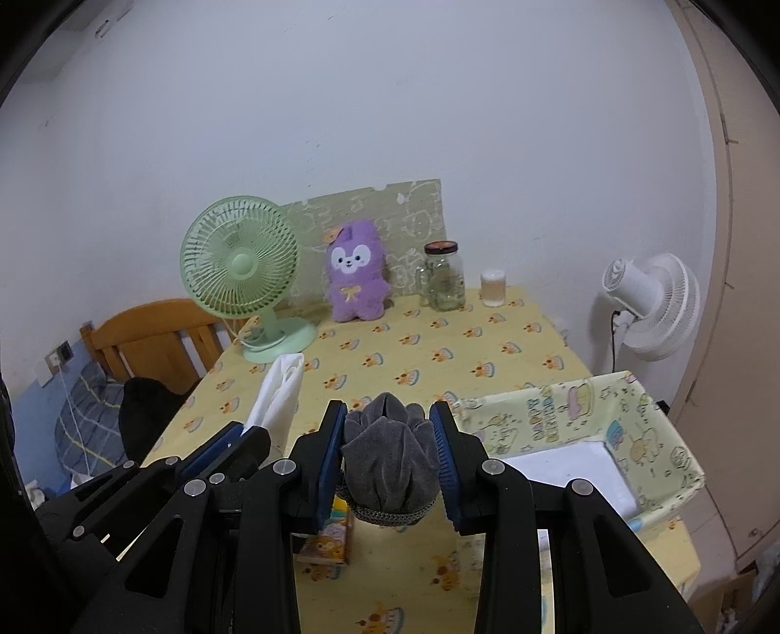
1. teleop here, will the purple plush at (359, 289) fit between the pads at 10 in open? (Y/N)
Y
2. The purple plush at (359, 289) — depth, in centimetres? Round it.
~63 cm
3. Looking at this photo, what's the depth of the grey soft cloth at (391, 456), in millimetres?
~93 mm
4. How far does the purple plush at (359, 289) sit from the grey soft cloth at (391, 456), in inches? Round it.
~22 in
